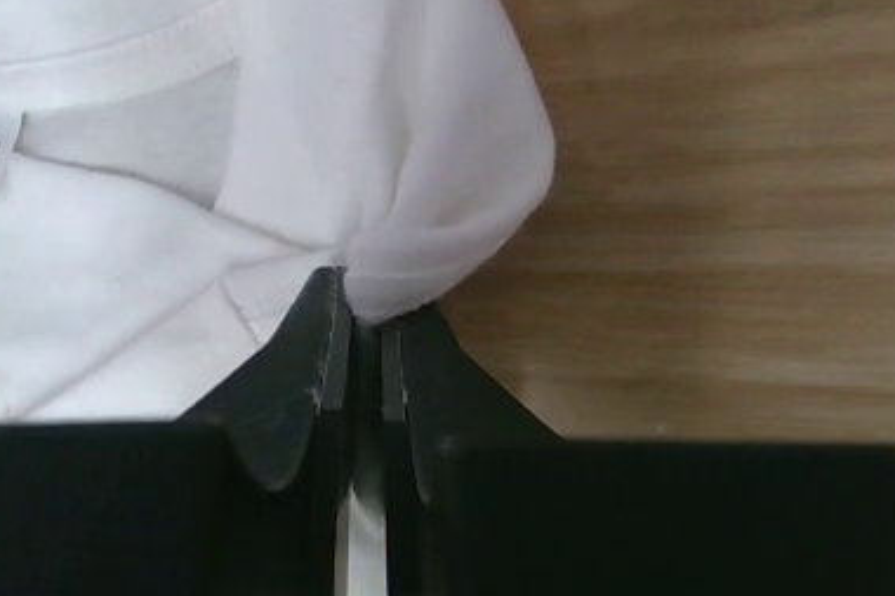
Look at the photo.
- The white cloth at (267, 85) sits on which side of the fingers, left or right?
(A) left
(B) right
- A
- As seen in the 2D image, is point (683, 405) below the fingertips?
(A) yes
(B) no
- A
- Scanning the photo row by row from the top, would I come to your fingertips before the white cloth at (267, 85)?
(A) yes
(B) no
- B
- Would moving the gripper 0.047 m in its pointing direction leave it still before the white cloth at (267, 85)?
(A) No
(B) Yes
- A
